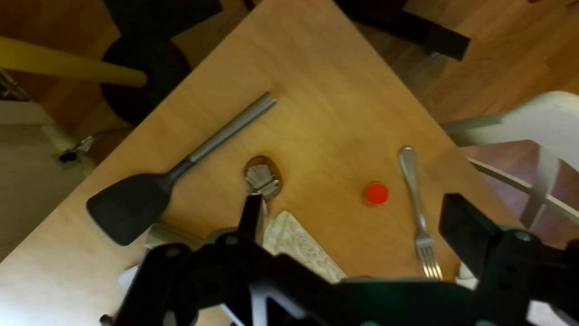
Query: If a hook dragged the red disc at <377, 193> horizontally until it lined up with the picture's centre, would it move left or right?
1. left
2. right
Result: 1. left
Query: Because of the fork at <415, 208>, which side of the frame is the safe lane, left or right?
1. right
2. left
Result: 2. left
